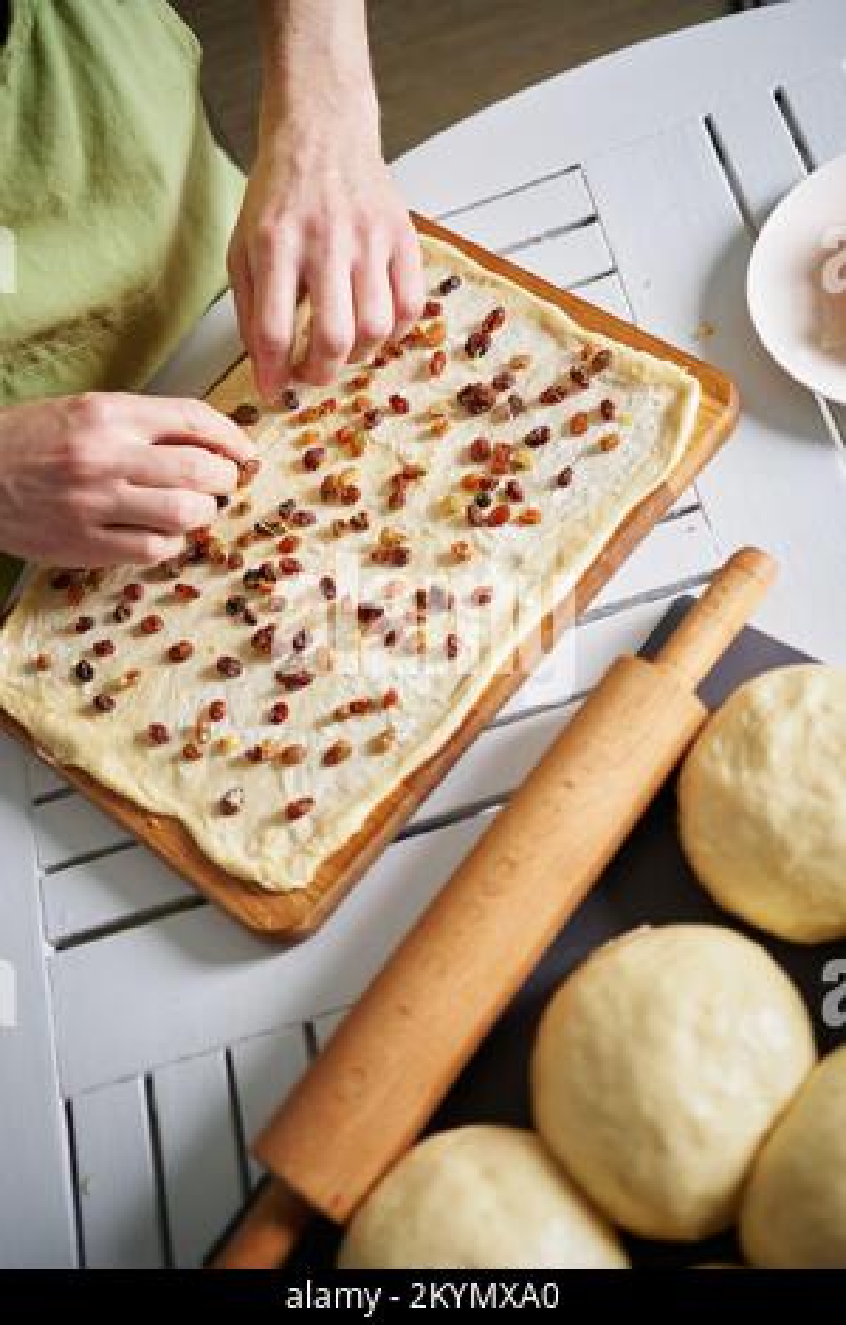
Input: Which one is more distant from the lens: the round dough ball at (669, 1075) or the rolling pin handle at (717, 615)?
Output: The rolling pin handle.
Input: Measure the width of the round dough ball at (669, 1075) from the image.
Output: Around 13.4 centimetres.
Input: How wide do my fingers need to spread to hold the wooden rolling pin at (486, 931)?
Output: Around 5.3 centimetres.
Input: what length is the wooden rolling pin at (486, 931)
Output: Around 40.3 centimetres.
